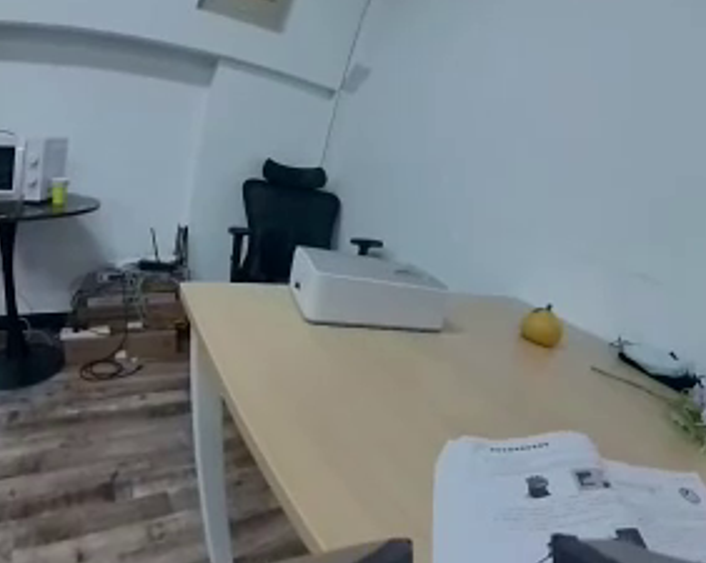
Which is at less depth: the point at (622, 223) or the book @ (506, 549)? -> book @ (506, 549)
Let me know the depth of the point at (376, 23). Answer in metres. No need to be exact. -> 2.10
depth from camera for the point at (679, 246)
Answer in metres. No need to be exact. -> 0.76
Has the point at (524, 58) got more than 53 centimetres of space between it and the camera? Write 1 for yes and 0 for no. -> 1
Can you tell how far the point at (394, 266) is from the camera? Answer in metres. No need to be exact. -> 0.79
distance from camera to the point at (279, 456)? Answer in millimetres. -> 307
